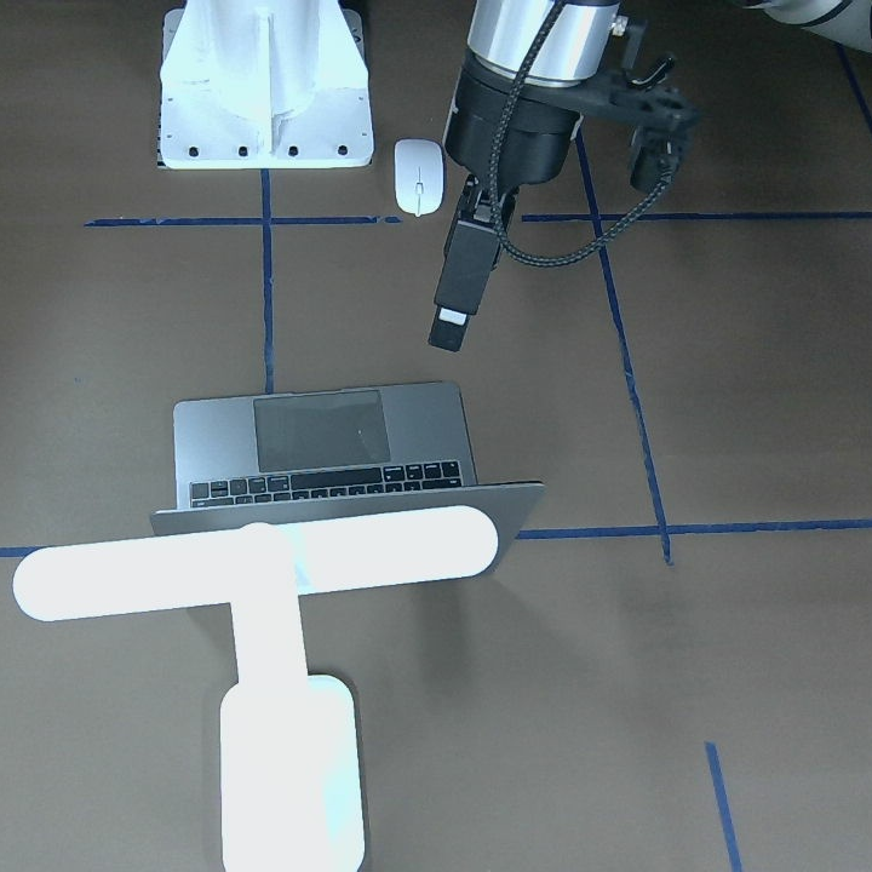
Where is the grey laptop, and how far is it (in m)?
(247, 460), 0.860 m
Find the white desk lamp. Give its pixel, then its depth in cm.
(293, 741), 43.5 cm
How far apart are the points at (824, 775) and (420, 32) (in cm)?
99.2
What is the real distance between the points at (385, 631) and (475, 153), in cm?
47.6
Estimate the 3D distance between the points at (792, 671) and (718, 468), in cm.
21.3
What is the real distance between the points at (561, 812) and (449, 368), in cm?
45.5
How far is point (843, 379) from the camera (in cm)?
94.4
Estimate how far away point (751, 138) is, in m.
1.081
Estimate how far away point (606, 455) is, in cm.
88.9
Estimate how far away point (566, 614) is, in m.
0.817
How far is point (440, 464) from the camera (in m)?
0.869
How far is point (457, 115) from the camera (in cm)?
48.4
